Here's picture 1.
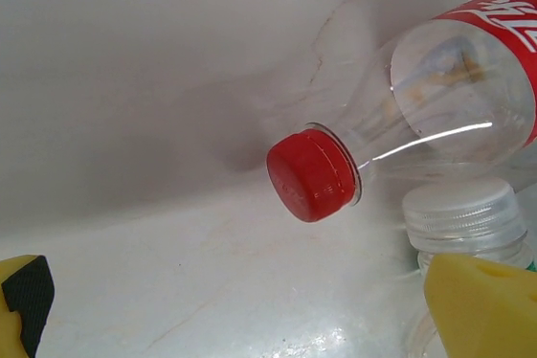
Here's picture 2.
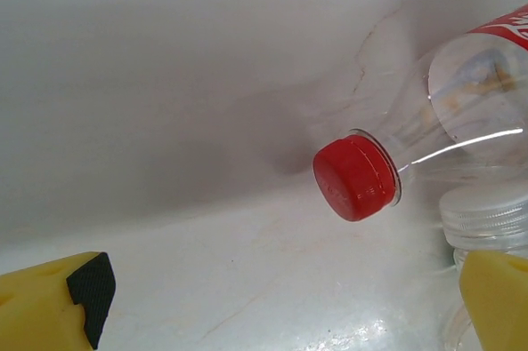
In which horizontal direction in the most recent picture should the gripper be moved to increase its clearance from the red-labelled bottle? Left
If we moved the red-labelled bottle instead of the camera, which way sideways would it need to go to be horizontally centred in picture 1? Left
